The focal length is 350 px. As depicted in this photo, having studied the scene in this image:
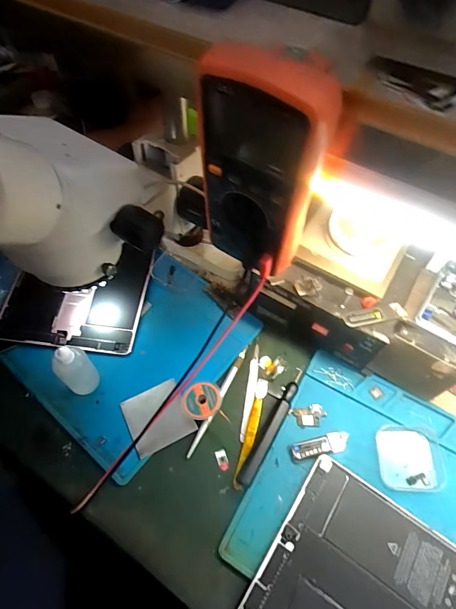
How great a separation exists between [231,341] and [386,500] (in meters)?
0.231

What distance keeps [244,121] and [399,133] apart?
9.8cm

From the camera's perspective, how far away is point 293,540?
0.335 m

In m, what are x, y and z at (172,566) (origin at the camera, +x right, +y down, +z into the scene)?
(-0.051, 0.241, 0.325)

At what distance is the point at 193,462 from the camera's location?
0.374 meters

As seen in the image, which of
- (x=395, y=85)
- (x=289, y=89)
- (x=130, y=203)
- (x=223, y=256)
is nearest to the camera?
(x=289, y=89)

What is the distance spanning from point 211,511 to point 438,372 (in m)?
0.279

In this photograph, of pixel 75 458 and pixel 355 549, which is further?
pixel 75 458

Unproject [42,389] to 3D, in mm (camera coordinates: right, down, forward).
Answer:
(-214, 98, 407)

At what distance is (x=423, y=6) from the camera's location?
0.610 feet

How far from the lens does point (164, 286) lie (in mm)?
483

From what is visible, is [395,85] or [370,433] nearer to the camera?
[395,85]

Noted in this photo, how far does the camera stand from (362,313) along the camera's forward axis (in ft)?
1.225

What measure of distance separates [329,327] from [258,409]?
0.123 meters

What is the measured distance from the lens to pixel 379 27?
210 mm

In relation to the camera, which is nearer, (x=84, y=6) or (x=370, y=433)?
(x=84, y=6)

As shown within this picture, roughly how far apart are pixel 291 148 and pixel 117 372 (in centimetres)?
32.2

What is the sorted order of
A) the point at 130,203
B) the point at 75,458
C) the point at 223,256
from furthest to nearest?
1. the point at 223,256
2. the point at 75,458
3. the point at 130,203

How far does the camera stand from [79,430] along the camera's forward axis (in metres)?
0.383

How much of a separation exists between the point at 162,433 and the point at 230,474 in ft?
0.278

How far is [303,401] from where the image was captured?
0.406 metres

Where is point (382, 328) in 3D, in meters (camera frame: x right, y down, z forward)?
(0.161, 0.025, 0.368)

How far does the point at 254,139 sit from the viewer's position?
8.94 inches
